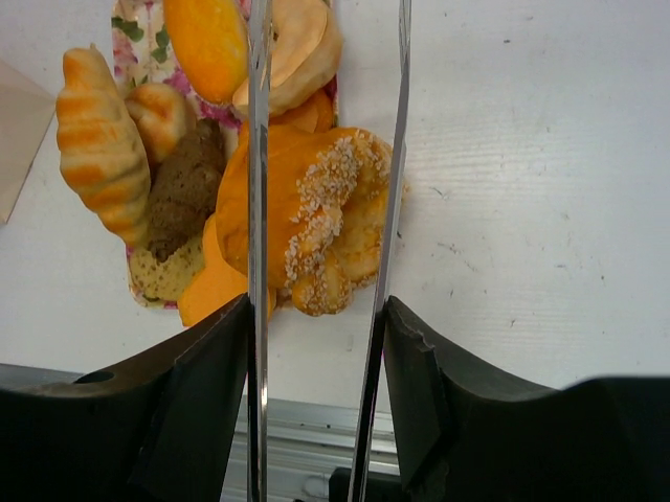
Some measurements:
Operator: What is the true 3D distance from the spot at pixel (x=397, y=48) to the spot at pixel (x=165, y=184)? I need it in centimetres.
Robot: I'd say 21.4 cm.
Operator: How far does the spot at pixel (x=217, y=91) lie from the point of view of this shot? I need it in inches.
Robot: Close to 12.3 in.
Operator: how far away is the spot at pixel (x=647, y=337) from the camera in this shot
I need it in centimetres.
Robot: The camera is 29.3 cm from the spot at pixel (x=647, y=337).
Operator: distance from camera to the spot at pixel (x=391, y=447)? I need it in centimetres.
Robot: I'd say 35.6 cm.
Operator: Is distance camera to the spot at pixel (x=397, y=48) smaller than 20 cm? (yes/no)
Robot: no
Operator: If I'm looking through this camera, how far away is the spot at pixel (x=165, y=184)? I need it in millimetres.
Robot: Roughly 322 mm.
